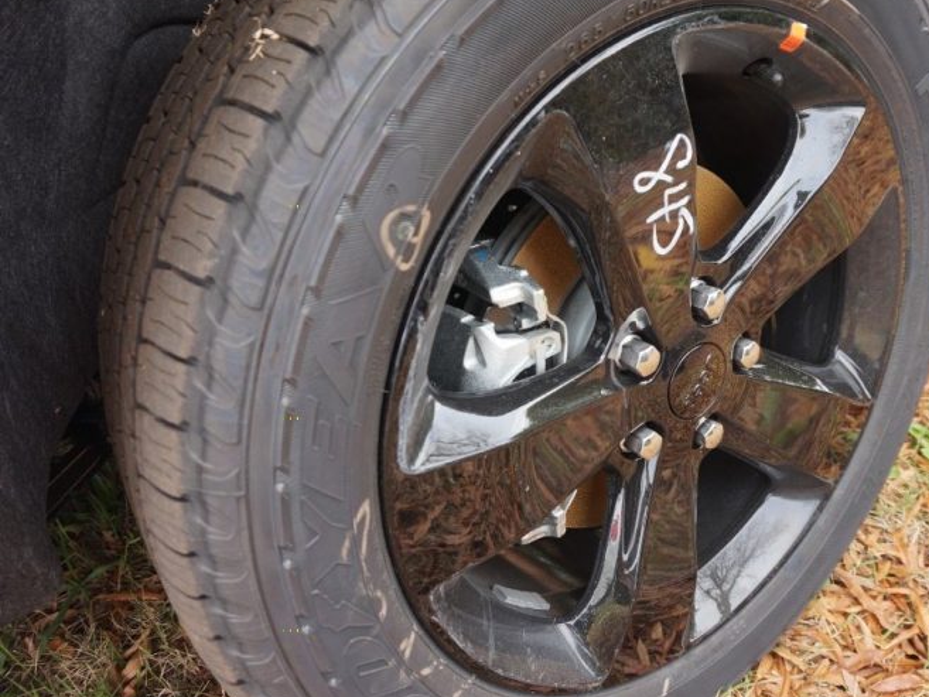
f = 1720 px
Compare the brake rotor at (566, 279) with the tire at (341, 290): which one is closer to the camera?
the tire
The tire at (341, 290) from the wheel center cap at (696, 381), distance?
38 cm
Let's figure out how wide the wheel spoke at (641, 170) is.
11 cm
